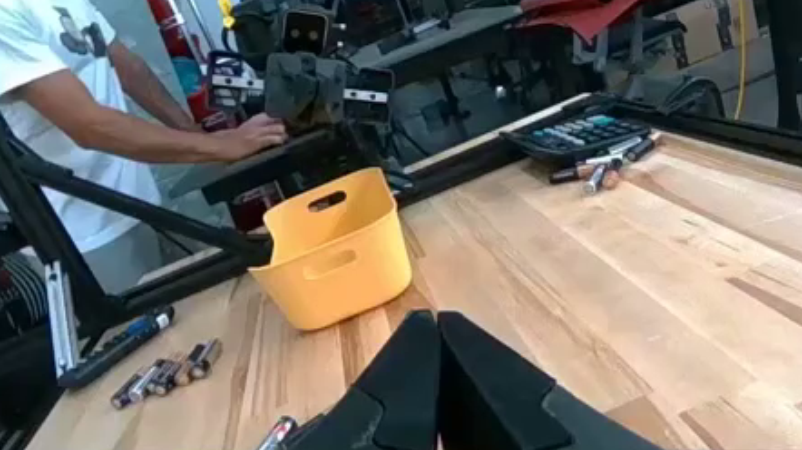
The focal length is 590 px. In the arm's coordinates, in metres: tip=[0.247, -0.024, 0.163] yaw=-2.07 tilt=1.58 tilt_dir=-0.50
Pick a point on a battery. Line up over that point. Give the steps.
Battery: pixel (285, 427)
Going straight down, the gripper lands: below the image
Offset right in the image ~ -0.149 m
Offset up in the image ~ 0.239 m
Image right, in the arm's axes = (cos(yaw), sin(yaw)) = (cos(-2.07), sin(-2.07)) = (-0.479, -0.878)
Image up, in the arm's axes = (-sin(yaw), cos(yaw)) = (0.878, -0.479)
Move = offset right * image right + offset up * image up = -0.149 * (-0.479, -0.878) + 0.239 * (0.878, -0.479) = (0.281, 0.016) m
New position = tip + move = (0.247, -0.024) + (0.281, 0.016) = (0.528, -0.008) m
Length of the move = sqrt(0.281**2 + 0.016**2) = 0.281 m
Lined up already (within 0.02 m)? 0.281 >= 0.02, so no
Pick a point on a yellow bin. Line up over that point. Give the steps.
Yellow bin: pixel (336, 271)
Going straight down, the gripper lands: below the image
Offset right in the image ~ -0.105 m
Offset up in the image ~ 0.372 m
Image right, in the arm's axes = (cos(yaw), sin(yaw)) = (cos(-2.07), sin(-2.07)) = (-0.479, -0.878)
Image up, in the arm's axes = (-sin(yaw), cos(yaw)) = (0.878, -0.479)
Move = offset right * image right + offset up * image up = -0.105 * (-0.479, -0.878) + 0.372 * (0.878, -0.479) = (0.377, -0.086) m
New position = tip + move = (0.247, -0.024) + (0.377, -0.086) = (0.624, -0.110) m
Length of the move = sqrt(0.377**2 + (-0.086)**2) = 0.387 m
Lined up already (within 0.02 m)? 0.387 >= 0.02, so no
